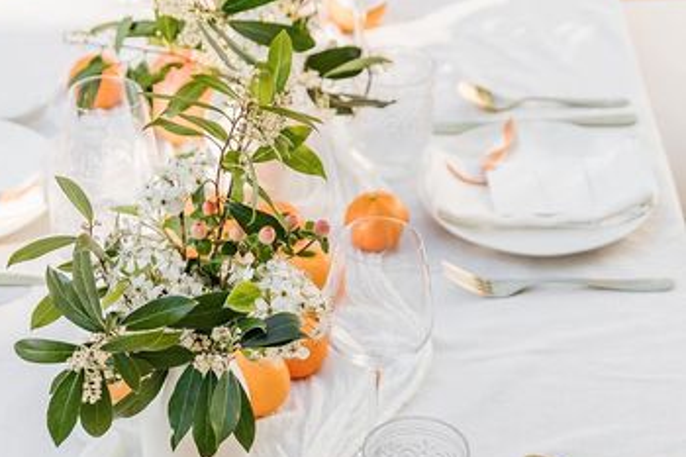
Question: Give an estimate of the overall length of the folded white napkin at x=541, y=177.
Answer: 0.21 m

